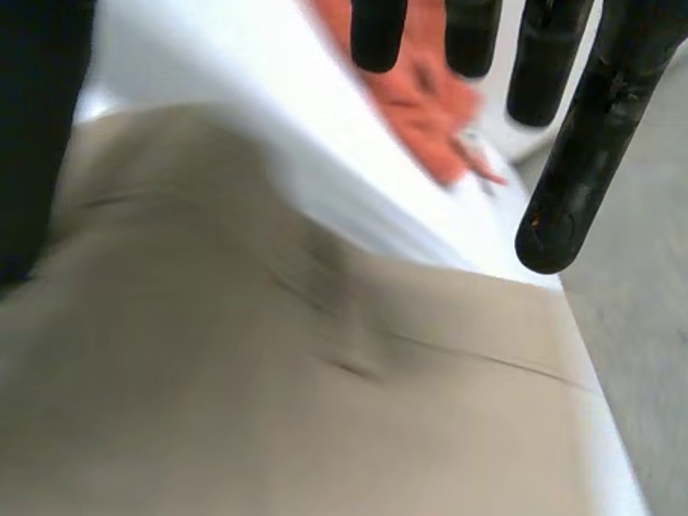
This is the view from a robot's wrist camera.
How much distance separates the camera from pixel column 648, row 234? Give it in centimeters. A rough figure will do. Answer in JSON.

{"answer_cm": 70}

which of pixel column 424, row 82 and pixel column 528, row 136 does the camera see from farther away
Answer in JSON.

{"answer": "pixel column 528, row 136"}

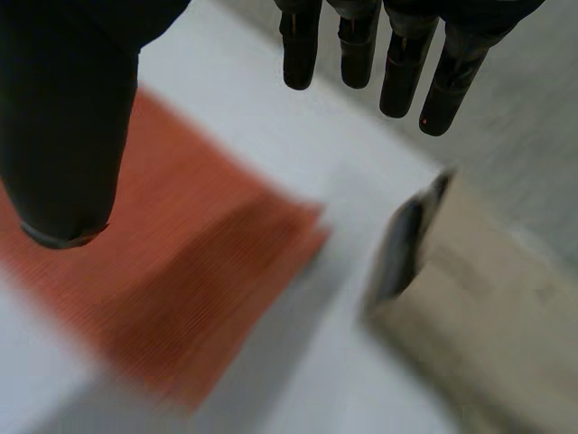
How much distance separates the camera from pixel column 545, row 202? Give it in centimeters. A rough figure will do. Answer in JSON.

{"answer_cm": 54}

which of pixel column 214, row 133 and pixel column 287, row 120 does the camera see from farther away
Answer in JSON.

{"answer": "pixel column 287, row 120"}

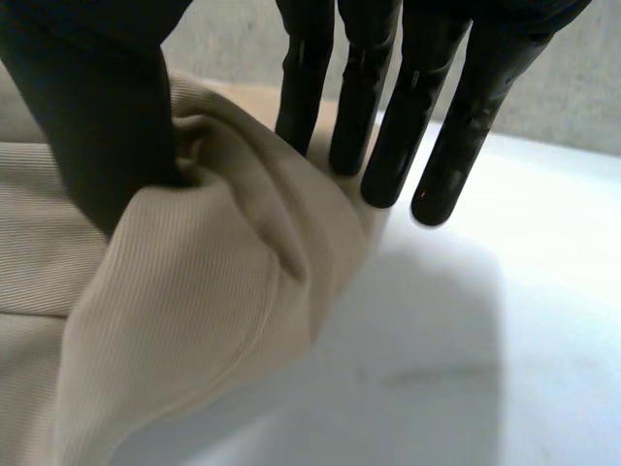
How much distance separates the camera from pixel column 32, row 364? Give it in centimeters. A rough figure will do. Answer in JSON.

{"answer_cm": 11}

which of pixel column 604, row 370 and pixel column 441, row 113 does the camera see from farther away
Answer in JSON.

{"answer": "pixel column 441, row 113"}

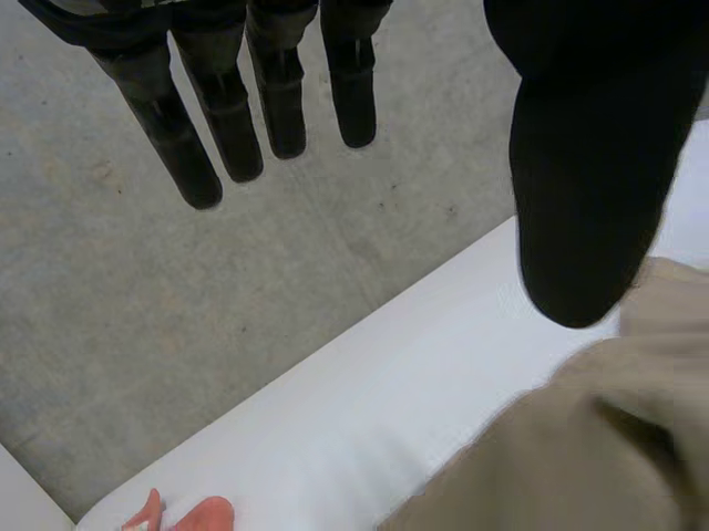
How much distance separates the camera from pixel column 185, row 398? Give it in centimeters. A rough figure will do. Answer in JSON.

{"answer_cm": 68}

which of pixel column 289, row 498 and pixel column 170, row 495 does the camera see from farther away
Answer in JSON.

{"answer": "pixel column 170, row 495"}

